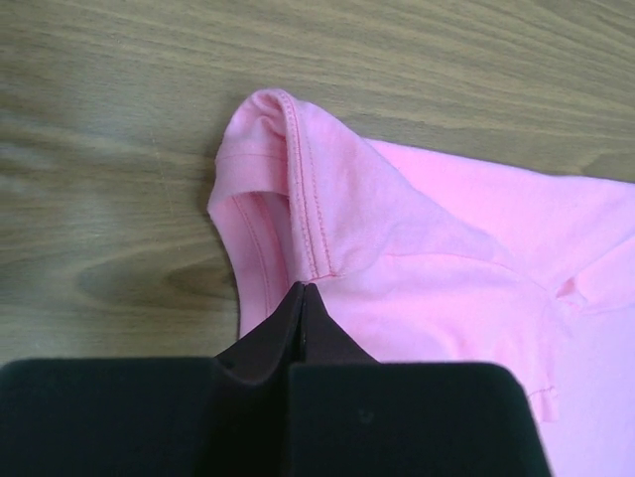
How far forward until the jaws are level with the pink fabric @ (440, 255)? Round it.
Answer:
0.04 metres
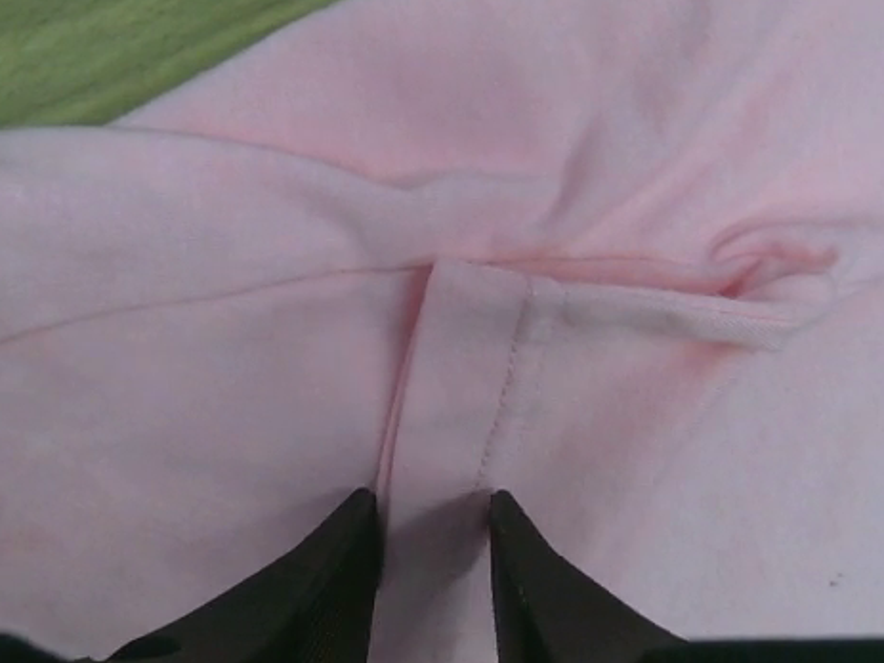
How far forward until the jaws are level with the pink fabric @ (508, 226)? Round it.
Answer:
0.03 metres
